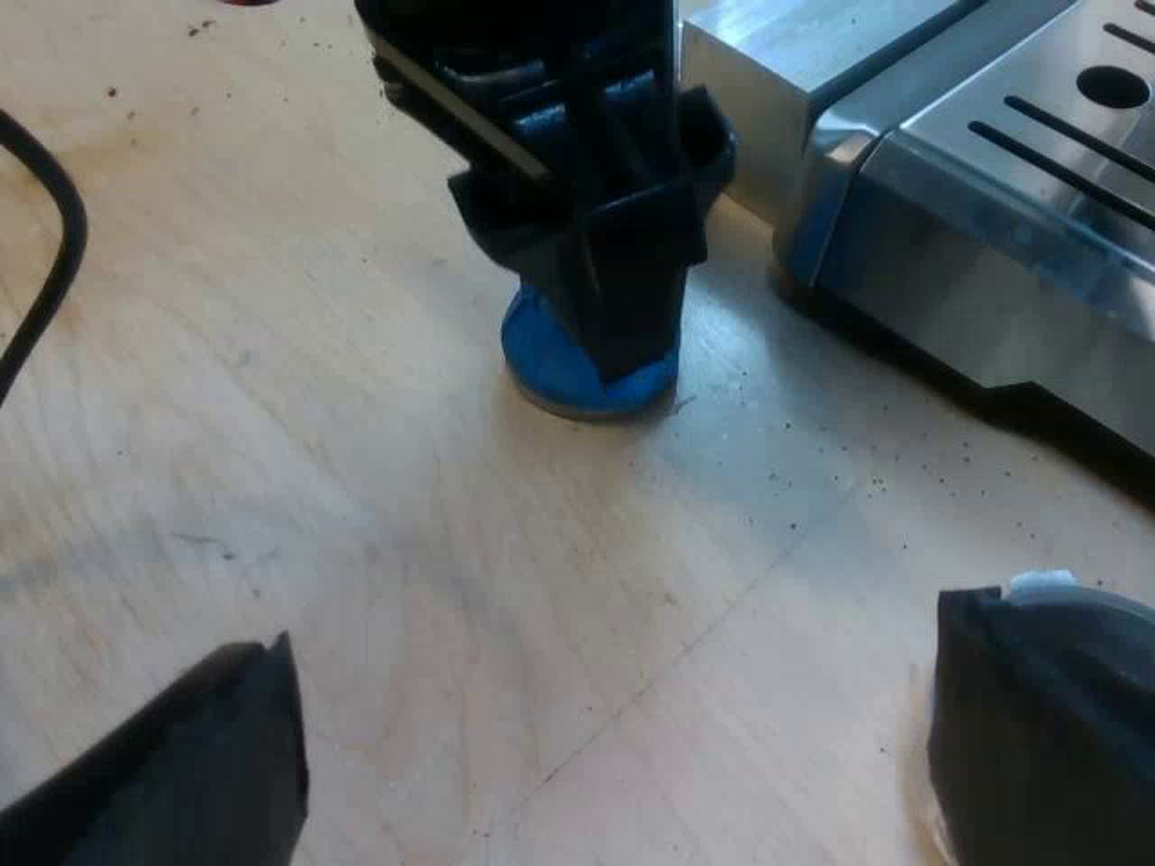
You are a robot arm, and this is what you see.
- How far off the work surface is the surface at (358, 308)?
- roughly 0 mm
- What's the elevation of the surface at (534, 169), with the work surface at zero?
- roughly 110 mm
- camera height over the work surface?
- roughly 238 mm
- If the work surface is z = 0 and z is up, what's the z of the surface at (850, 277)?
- roughly 24 mm
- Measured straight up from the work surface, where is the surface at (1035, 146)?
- roughly 58 mm
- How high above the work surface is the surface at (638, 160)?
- roughly 117 mm
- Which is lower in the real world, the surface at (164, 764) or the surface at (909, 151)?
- the surface at (909, 151)
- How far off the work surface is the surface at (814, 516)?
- roughly 0 mm
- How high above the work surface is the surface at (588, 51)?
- roughly 124 mm
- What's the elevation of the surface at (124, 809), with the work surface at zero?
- roughly 165 mm
